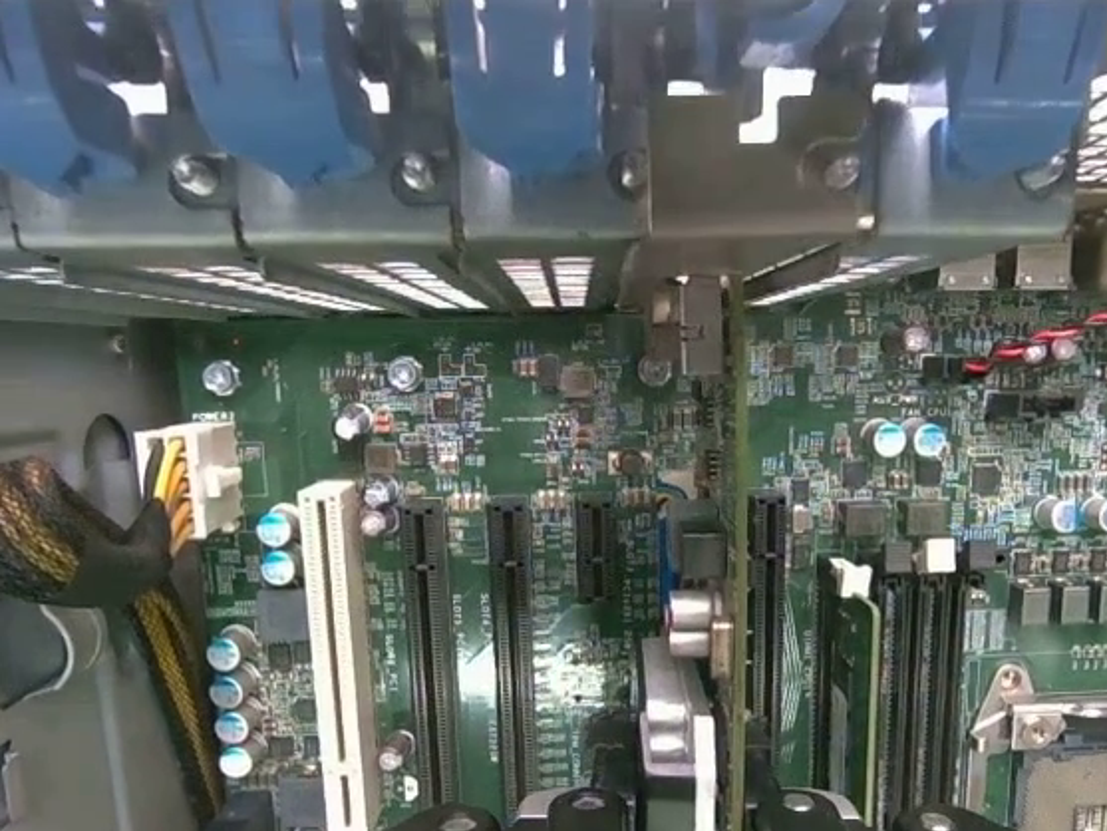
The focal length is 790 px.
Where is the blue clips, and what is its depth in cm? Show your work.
Location: (519, 82)
Edges: (454, 89), (597, 89)
Size in pixels = 597 − 454 = 143 px
Physical size ≈ 1.1 cm
Distance = focal length × physical size ÷ size in pixels = 790 × 1.1 ÷ 143 = 6.1 cm
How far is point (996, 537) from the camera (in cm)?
19.8
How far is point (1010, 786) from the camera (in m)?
0.207
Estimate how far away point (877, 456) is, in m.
0.192
